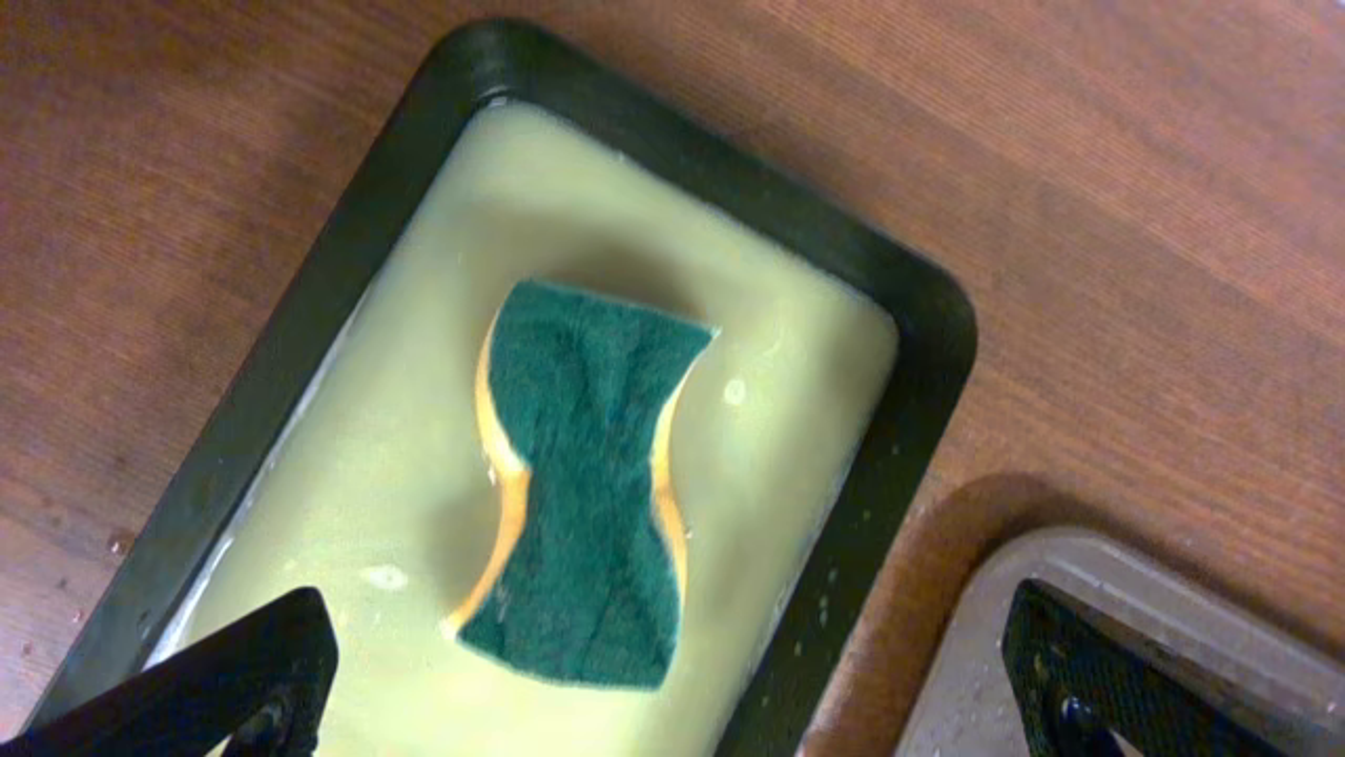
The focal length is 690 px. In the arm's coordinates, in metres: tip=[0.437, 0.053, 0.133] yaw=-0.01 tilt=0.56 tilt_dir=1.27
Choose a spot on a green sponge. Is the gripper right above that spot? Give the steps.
Green sponge: pixel (572, 608)
Spot straight below the gripper: (604, 519)
Error right in the picture ≈ -0.009 m
Error up in the picture ≈ -0.026 m
Picture right, in the arm's axes = (cos(yaw), sin(yaw)) = (cos(-0.01), sin(-0.01)) = (1.000, -0.010)
Picture up, in the arm's axes = (-sin(yaw), cos(yaw)) = (0.010, 1.000)
Move = error right · picture right + error up · picture up = -0.009 · (1.000, -0.010) + (-0.026) · (0.010, 1.000) = (-0.009, -0.026) m
Target = tip + move = (0.437, 0.053) + (-0.009, -0.026) = (0.428, 0.027) m
Distance to move = √((-0.009)² + (-0.026)²) = 0.028 m
Lined up (within 0.02 m)? 0.028 ≥ 0.02, so no
